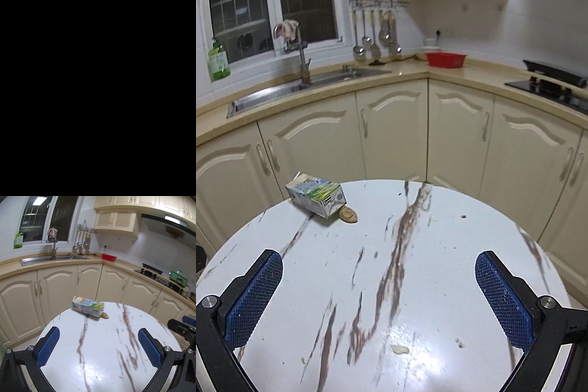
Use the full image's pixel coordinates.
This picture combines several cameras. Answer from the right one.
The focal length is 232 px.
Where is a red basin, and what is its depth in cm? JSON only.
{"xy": [445, 58], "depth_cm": 117.5}
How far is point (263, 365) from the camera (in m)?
0.19
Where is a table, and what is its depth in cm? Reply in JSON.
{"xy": [436, 246], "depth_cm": 33.1}
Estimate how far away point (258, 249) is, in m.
0.35
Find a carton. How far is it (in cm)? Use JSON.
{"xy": [317, 199], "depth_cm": 36.2}
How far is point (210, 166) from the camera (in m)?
0.74
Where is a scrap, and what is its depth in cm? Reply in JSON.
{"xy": [349, 215], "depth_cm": 38.5}
